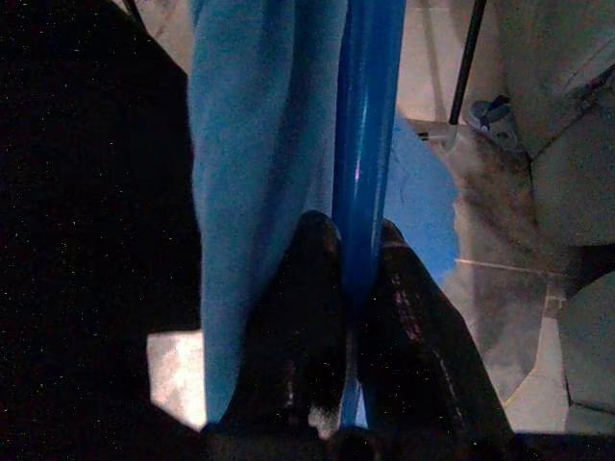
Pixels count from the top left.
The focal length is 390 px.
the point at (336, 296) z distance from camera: 0.067 m
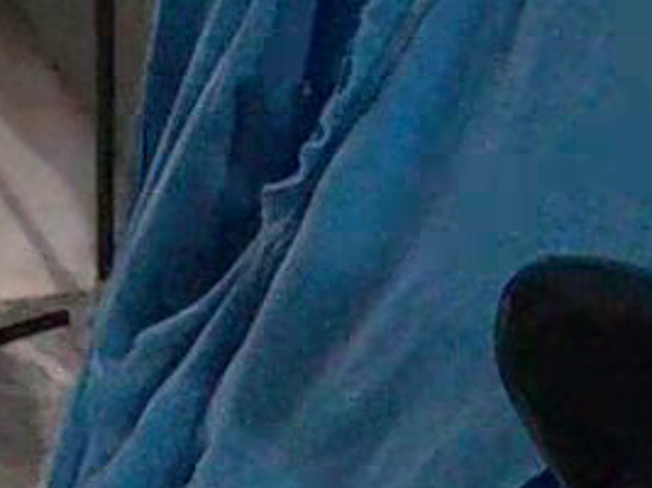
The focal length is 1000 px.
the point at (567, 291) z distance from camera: 0.096 m
